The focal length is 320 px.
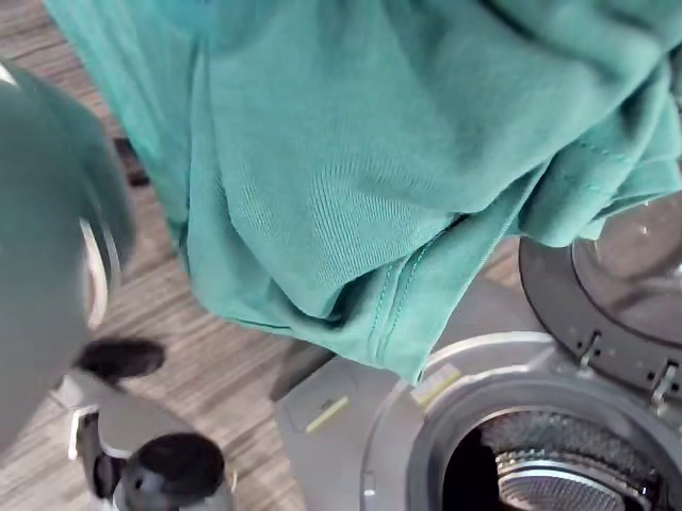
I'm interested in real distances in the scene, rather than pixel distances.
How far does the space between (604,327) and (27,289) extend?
1.915ft

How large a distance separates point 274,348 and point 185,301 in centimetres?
20.6

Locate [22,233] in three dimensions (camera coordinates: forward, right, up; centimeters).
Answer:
(13.8, -14.0, 1.4)

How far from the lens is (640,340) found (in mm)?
421

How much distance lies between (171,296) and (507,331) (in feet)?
2.074

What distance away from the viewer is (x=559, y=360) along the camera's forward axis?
0.476 m

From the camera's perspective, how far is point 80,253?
0.165 m

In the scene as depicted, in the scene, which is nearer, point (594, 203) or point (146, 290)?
point (594, 203)

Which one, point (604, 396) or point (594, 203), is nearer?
point (594, 203)

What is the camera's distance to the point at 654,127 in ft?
0.224

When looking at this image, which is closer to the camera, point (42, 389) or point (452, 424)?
point (42, 389)

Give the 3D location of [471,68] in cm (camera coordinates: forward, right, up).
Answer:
(5.2, 2.0, 3.2)

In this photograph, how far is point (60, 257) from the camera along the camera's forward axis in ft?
0.506

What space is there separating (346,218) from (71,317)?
172mm

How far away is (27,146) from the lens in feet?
0.466

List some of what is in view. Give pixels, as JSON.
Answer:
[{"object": "perforated steel drum", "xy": [532, 468]}]

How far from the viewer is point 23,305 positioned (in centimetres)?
13.8

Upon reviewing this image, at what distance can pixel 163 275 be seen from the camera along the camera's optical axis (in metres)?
0.644
